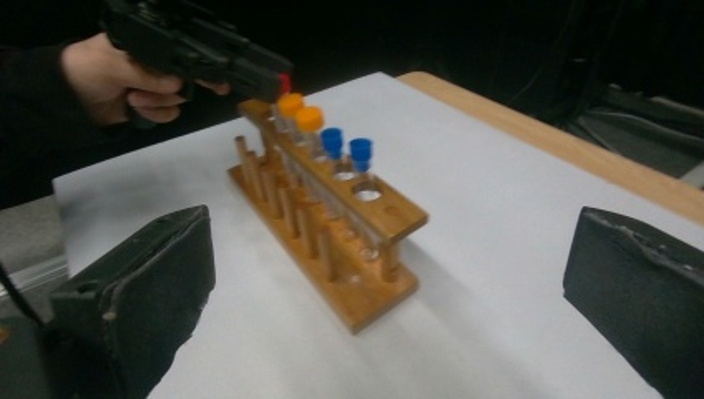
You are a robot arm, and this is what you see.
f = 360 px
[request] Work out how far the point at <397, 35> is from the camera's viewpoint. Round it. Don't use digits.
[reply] Sixty inches
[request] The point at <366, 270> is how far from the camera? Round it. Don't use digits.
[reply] Twelve inches
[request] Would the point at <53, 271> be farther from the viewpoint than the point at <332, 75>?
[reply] No
